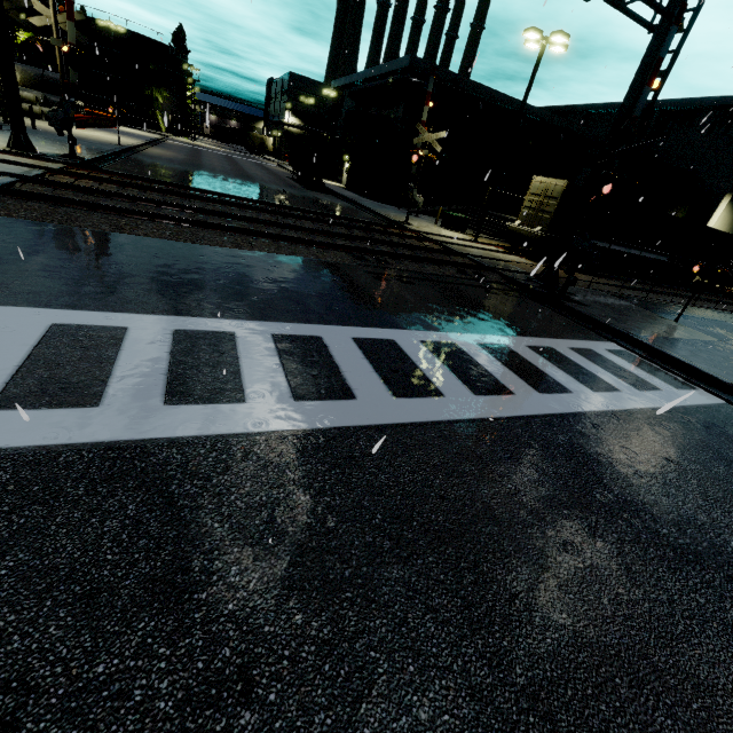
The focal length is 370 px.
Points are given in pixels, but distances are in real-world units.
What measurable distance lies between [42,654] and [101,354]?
10.9 ft

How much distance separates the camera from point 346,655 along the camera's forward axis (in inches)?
89.9

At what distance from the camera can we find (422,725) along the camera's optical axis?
2070mm

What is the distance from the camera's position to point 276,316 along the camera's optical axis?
657cm

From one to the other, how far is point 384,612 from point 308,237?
12.3m

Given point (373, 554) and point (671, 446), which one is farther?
point (671, 446)

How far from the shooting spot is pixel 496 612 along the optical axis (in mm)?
2740

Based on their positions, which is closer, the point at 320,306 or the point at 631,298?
the point at 320,306

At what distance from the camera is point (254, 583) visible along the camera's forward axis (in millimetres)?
2533

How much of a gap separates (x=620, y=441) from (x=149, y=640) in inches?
237

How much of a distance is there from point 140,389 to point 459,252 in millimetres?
14837

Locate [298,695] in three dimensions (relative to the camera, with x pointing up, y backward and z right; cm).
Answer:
(-185, -206, -38)

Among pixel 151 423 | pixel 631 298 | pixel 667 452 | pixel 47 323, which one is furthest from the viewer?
pixel 631 298

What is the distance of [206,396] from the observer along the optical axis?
4.17 metres

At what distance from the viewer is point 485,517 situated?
3.54 metres

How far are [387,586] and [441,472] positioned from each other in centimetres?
148

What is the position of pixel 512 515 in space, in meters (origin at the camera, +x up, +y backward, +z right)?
(-1.48, -3.63, 1.45)

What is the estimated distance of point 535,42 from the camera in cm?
1853

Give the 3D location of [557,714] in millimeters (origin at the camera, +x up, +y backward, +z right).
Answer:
(-2147, -2264, 1178)

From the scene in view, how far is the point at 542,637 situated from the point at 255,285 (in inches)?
284

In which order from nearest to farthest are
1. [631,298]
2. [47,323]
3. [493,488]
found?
[493,488] < [47,323] < [631,298]

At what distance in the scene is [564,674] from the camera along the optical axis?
247cm

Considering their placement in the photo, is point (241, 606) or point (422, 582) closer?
point (241, 606)
